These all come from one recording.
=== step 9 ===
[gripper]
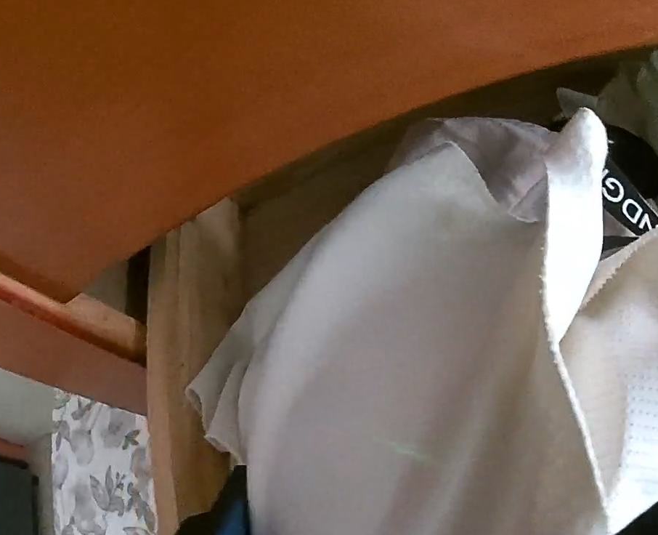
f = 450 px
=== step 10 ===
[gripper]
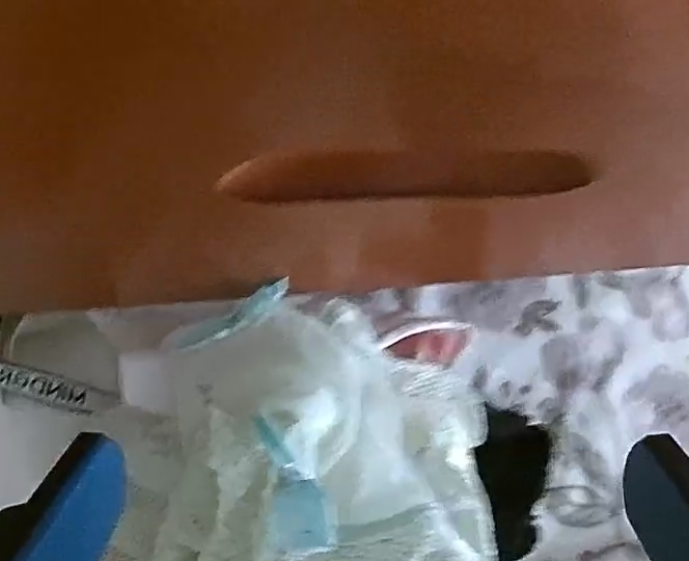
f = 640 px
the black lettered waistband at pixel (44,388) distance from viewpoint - 23.0 cm
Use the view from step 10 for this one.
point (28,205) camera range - 13.1 cm
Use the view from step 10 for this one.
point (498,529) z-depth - 25.4 cm
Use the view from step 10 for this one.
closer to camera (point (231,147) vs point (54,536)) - point (54,536)
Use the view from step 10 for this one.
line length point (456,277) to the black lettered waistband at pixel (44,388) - 16.4 cm
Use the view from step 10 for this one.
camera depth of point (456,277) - 21.5 cm
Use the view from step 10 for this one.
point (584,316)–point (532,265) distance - 17.5 cm
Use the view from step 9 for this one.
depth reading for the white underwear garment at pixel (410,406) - 8.9 cm
